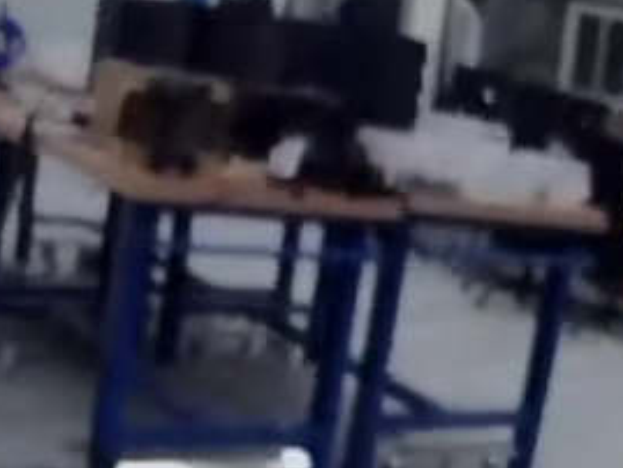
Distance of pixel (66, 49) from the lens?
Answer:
6.3 meters
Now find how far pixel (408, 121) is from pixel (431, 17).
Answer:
3.0 meters
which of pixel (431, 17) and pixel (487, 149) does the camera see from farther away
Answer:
pixel (431, 17)
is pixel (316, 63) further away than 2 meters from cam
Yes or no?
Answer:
yes
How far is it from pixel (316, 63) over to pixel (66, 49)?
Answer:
2.6 meters
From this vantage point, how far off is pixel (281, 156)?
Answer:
3.7 meters
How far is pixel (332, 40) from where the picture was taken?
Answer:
4.0 meters
